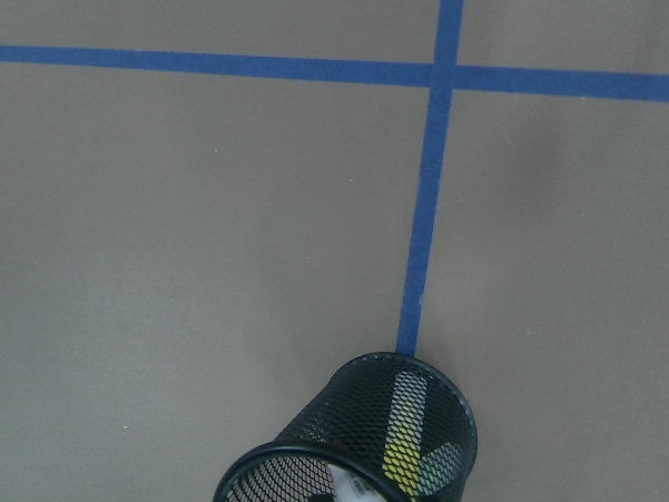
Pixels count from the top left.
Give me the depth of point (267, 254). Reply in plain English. Roughly 27.7 cm.
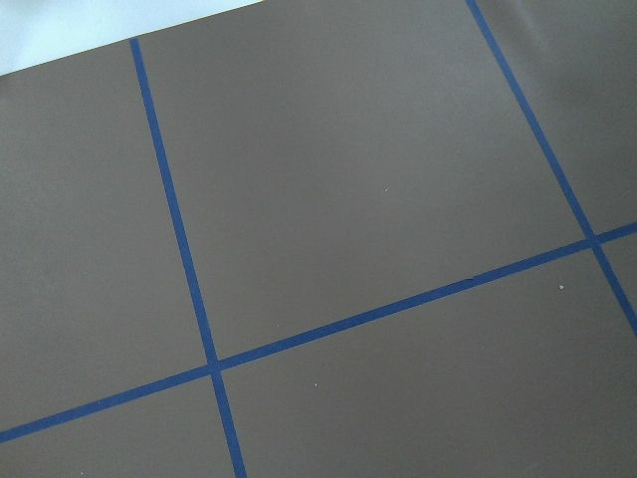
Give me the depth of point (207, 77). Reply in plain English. Roughly 54.0 cm.
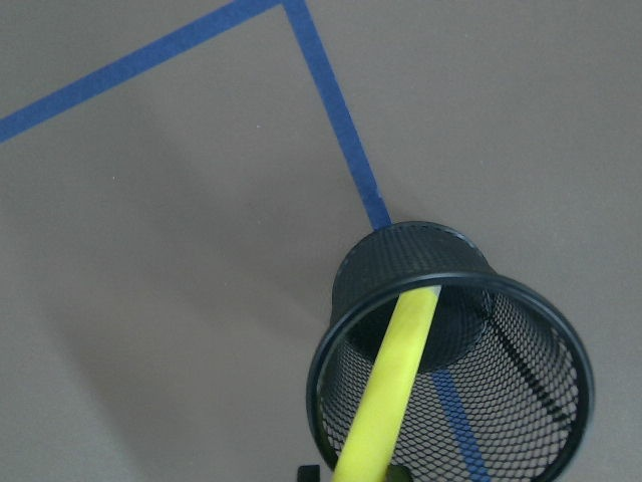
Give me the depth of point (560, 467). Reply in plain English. Roughly 15.1 cm.
